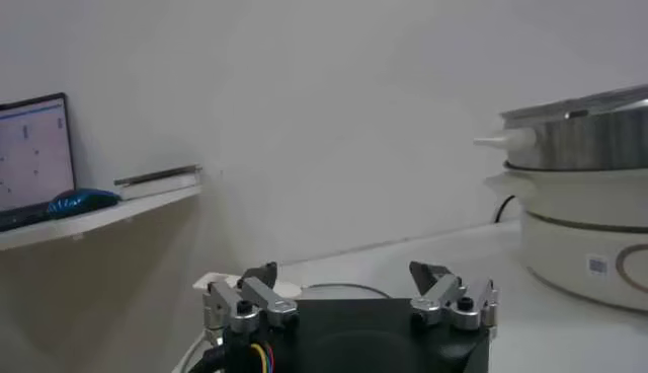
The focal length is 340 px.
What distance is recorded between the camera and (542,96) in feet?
2.169

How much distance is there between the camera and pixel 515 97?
2.174 ft

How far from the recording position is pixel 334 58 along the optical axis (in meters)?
0.659

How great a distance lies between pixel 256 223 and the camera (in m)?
0.713

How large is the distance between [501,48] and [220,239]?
27.27 inches

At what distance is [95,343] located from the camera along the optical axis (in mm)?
762

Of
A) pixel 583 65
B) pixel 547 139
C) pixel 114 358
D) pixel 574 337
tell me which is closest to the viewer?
pixel 574 337

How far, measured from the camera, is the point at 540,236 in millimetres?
406

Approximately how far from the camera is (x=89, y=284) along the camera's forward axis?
740mm

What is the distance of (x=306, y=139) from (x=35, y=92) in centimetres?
56.4

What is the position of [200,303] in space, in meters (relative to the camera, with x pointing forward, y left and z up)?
(0.744, 0.276, -0.249)

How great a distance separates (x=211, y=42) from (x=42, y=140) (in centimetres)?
39.6

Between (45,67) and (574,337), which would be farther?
(45,67)

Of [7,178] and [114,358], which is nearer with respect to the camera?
[7,178]

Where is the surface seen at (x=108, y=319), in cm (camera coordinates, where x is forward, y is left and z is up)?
(75.3, 49.0, -29.0)

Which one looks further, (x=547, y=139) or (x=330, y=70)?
(x=330, y=70)

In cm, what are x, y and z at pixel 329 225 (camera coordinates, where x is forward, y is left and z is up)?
(71.1, -1.2, -7.1)

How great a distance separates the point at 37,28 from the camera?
663 millimetres

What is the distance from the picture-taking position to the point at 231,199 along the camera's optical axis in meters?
0.706

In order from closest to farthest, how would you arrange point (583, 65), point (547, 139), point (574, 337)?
point (574, 337)
point (547, 139)
point (583, 65)

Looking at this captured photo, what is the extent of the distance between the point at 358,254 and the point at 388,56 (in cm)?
40.0

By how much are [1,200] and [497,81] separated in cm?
103.0

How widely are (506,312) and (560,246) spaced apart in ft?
0.315
